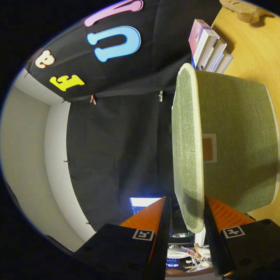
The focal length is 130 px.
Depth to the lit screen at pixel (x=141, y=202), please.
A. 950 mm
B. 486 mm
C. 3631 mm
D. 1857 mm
A
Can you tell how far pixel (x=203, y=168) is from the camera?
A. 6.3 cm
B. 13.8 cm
B
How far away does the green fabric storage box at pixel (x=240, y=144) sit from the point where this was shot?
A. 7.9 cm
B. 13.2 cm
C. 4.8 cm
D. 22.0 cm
B
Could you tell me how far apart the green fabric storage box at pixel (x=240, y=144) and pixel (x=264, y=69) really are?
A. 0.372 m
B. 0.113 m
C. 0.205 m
C
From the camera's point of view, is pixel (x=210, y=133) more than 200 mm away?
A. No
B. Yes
A
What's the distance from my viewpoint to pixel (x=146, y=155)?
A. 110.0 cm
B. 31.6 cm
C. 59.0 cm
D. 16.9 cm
A
